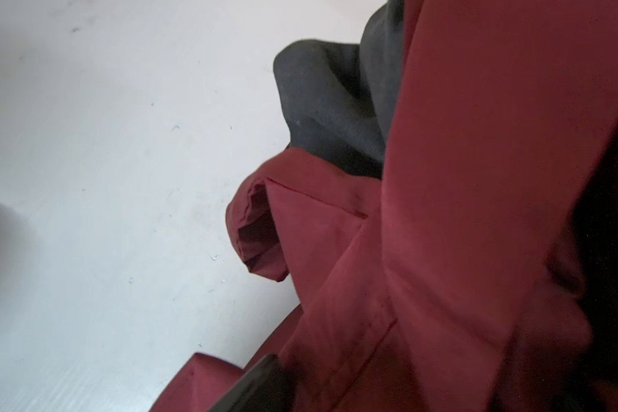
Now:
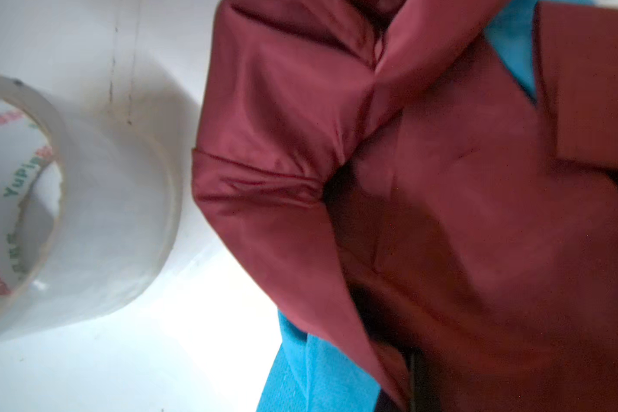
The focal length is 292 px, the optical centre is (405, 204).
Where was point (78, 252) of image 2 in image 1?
out of view
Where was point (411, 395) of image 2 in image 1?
on the gripper
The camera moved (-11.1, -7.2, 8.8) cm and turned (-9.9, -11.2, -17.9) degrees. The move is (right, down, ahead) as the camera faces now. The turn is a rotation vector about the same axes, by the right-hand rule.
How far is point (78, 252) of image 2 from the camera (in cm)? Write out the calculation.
Match in image 1: out of view, so can't triangulate
Depth by eye ≈ 10.8 cm
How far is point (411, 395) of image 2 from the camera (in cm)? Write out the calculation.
Match in image 1: it moves with the camera, so can't triangulate
Depth by eye ≈ 7.3 cm
